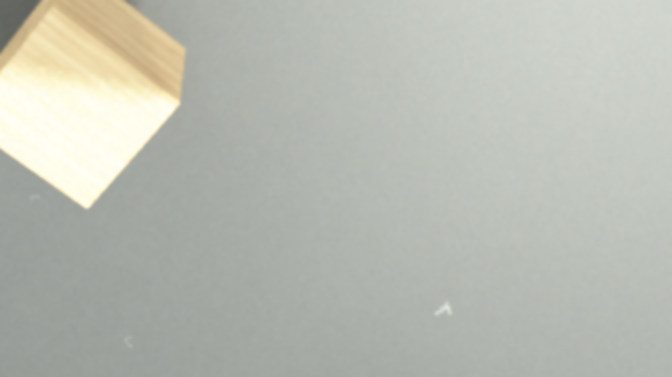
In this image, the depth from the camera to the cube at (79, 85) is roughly 18.8 cm.
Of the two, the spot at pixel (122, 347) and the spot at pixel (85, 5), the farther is the spot at pixel (122, 347).
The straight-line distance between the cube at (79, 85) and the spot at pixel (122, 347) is 7.6 cm.
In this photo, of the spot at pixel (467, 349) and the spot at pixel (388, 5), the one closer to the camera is the spot at pixel (388, 5).
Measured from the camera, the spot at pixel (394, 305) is 24.4 cm away.
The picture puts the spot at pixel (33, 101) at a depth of 18.9 cm.
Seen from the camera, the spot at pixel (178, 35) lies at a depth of 21.3 cm.
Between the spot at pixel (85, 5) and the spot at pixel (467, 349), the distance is 11.3 cm.
